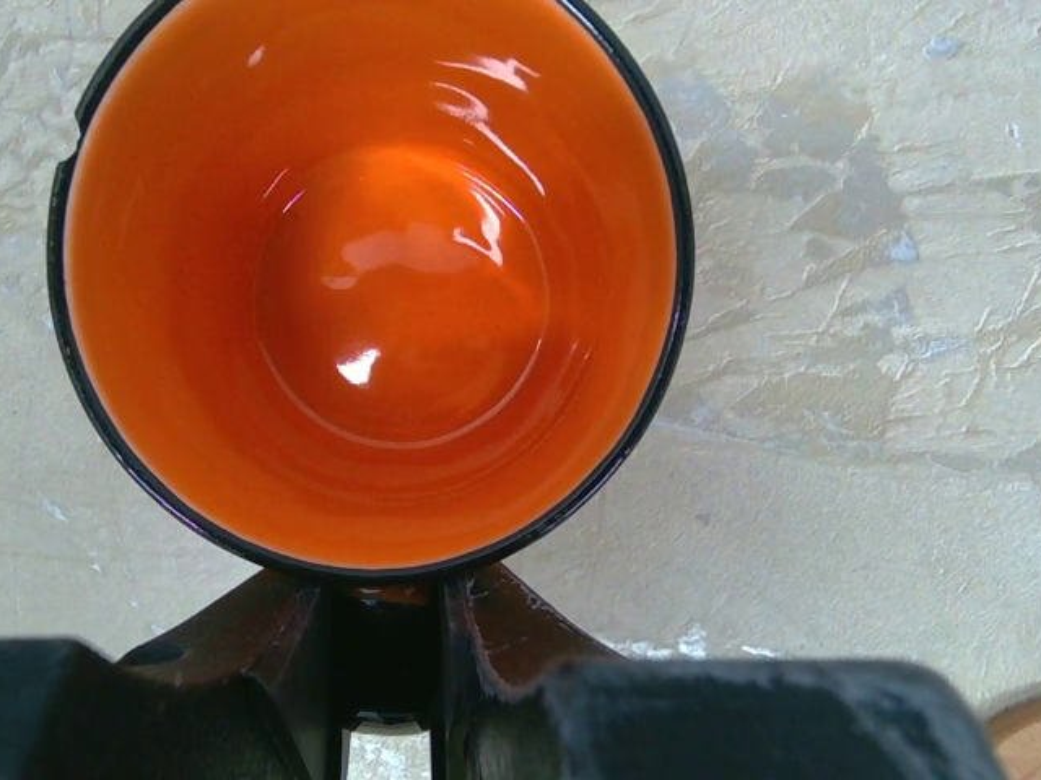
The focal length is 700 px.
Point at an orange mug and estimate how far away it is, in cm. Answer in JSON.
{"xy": [370, 244], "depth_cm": 14.0}
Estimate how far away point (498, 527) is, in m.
0.096
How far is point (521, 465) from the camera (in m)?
0.113
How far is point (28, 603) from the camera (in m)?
0.194
